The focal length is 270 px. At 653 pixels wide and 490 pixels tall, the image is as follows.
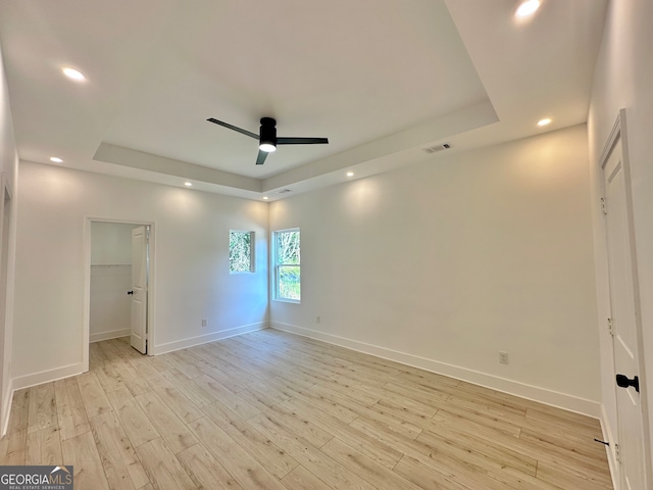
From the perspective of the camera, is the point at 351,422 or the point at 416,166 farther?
the point at 416,166

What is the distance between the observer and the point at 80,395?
10.0 feet

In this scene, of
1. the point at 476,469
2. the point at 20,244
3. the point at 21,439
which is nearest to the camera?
the point at 476,469

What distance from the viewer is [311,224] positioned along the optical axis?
5148mm

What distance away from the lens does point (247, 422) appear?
100 inches

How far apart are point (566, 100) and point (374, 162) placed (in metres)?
1.99

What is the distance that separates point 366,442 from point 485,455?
901mm

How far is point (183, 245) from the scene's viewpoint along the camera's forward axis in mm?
4699

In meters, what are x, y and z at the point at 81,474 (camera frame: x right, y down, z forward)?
(-1.76, 1.65, 1.95)

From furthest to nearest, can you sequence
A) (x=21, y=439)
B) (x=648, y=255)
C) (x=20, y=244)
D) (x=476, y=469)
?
(x=20, y=244), (x=21, y=439), (x=476, y=469), (x=648, y=255)

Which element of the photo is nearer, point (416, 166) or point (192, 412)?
point (192, 412)

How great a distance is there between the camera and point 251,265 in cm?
584

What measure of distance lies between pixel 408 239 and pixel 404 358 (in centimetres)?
170

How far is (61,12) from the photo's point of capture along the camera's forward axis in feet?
4.47

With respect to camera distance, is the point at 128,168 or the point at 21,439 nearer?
the point at 21,439

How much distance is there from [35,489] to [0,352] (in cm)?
107

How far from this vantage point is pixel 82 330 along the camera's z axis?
3684 millimetres

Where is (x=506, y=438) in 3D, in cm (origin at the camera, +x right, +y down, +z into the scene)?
(151, 162, 227)

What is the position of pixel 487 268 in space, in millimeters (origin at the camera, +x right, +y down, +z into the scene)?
(1878, 280, 3168)

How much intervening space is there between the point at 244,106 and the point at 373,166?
6.33ft

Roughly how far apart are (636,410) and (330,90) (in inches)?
113

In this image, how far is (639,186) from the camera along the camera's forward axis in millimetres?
1111

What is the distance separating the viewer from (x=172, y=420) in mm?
2586
